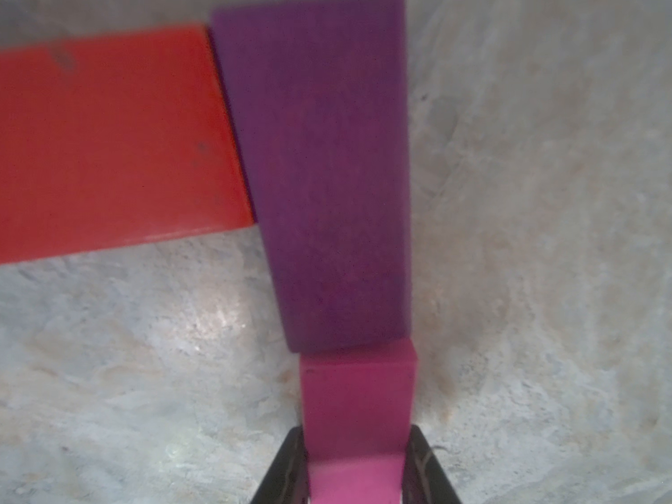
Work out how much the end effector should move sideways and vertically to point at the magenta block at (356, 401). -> 0.0 cm right and 2.6 cm up
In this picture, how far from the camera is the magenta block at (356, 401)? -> about 7.5 cm
